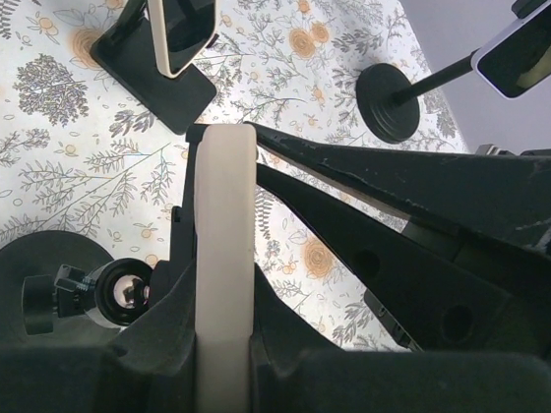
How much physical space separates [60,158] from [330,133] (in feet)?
1.045

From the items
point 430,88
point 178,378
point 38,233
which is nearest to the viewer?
point 178,378

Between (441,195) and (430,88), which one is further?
(430,88)

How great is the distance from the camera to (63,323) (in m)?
0.309

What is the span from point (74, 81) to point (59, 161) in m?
0.076

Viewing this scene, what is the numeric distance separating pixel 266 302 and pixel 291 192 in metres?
0.052

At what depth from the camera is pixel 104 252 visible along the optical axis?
0.341 m

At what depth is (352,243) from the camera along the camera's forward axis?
0.128 meters

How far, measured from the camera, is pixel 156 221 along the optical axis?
0.377 meters

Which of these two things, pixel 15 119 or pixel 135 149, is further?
pixel 135 149

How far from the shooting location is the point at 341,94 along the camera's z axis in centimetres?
56.1

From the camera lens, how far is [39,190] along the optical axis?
0.323 m

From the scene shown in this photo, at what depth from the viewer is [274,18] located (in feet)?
1.689

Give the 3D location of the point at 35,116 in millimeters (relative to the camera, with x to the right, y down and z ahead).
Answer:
(-198, -75, 331)

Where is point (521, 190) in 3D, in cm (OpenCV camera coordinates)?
(5.2, -0.3, 9.6)

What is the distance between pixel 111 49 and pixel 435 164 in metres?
0.344

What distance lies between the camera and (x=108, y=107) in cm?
37.1

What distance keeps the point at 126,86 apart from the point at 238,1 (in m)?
0.189

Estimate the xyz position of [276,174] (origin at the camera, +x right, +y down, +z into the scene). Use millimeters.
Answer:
(0, -11, 151)

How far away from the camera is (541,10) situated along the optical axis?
0.410 meters

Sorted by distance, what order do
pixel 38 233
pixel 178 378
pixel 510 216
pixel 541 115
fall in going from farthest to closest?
pixel 541 115 → pixel 38 233 → pixel 510 216 → pixel 178 378

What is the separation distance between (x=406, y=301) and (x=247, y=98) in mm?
391
